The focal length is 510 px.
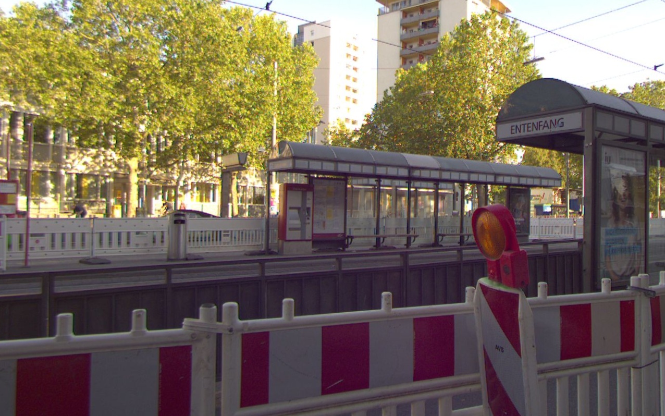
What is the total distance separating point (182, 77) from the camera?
109ft

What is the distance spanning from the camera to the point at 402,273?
4742 mm

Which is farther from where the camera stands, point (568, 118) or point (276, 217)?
point (276, 217)

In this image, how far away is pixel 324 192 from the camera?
1591cm

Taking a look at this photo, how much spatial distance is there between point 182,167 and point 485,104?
90.3 ft

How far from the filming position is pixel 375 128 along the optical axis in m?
53.0

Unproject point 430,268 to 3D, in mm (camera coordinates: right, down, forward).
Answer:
(2363, 1406, 12226)

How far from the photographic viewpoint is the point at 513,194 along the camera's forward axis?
20.5 m

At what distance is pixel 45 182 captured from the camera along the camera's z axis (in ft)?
127

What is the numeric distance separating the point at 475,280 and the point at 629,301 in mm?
3048

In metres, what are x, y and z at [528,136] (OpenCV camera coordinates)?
(3.20, -1.11, 8.09)

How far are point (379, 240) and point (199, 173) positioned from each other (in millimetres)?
35578

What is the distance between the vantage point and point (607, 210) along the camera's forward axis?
6478mm

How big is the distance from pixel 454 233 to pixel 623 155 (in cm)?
1277

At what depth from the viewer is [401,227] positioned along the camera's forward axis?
58.8ft

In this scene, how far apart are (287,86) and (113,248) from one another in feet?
94.1

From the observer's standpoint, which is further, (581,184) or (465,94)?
(465,94)

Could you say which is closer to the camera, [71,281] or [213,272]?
[71,281]

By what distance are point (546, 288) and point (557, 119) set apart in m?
2.24

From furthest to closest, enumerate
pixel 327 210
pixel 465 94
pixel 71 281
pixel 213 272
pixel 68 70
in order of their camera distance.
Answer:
1. pixel 465 94
2. pixel 68 70
3. pixel 327 210
4. pixel 213 272
5. pixel 71 281

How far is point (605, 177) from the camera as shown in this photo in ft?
21.1

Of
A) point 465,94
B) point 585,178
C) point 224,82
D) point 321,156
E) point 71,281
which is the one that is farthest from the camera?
point 465,94

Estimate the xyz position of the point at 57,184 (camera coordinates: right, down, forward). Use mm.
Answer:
(-19743, -1623, 39308)
